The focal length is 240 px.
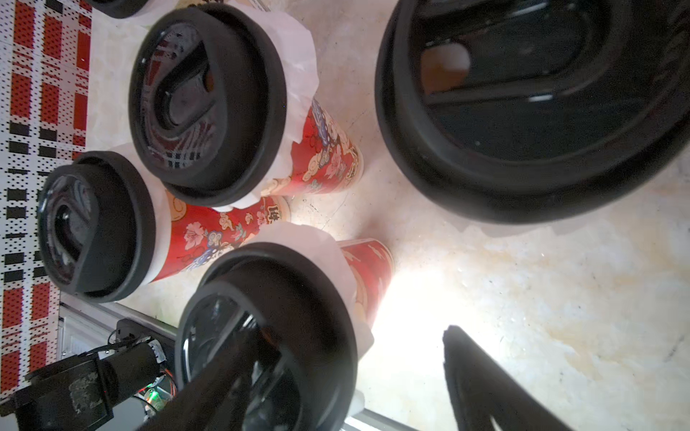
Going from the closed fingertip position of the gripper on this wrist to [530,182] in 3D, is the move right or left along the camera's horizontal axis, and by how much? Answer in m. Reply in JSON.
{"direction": "right", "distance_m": 0.047}

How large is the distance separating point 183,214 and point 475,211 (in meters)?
0.182

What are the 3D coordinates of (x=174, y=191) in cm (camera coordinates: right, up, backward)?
(-8.9, 1.0, -12.4)

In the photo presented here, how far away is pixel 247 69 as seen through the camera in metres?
0.100

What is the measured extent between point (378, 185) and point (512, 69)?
0.201 metres

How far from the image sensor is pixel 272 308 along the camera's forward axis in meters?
0.087

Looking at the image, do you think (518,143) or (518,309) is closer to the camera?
(518,143)

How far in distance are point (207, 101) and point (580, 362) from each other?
1.062 feet

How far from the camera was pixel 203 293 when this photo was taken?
0.333 feet

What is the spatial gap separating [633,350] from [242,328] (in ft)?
0.970

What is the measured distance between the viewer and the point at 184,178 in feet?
0.364

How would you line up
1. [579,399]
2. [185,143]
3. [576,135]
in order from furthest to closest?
1. [579,399]
2. [185,143]
3. [576,135]

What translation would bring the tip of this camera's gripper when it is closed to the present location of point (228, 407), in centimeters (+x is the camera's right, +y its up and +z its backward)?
(-4.1, -1.0, 1.5)

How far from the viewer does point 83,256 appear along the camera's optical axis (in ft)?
0.425

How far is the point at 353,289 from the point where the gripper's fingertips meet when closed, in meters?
0.021

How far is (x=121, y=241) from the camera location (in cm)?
13.9

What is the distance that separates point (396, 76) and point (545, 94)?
39mm

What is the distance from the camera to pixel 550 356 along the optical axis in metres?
0.212

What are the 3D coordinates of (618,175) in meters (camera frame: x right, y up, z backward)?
(0.071, 0.009, -0.063)

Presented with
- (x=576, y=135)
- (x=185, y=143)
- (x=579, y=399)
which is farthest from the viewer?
(x=579, y=399)

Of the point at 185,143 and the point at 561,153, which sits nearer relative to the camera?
the point at 561,153

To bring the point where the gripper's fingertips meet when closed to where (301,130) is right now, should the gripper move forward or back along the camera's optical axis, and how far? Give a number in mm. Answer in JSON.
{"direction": "forward", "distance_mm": 26}

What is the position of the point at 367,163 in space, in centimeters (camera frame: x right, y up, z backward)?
(2.2, 5.0, -27.1)

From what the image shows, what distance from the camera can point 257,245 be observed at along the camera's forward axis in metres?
0.106

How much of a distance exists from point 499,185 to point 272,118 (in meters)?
0.090

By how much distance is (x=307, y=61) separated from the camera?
0.374 feet
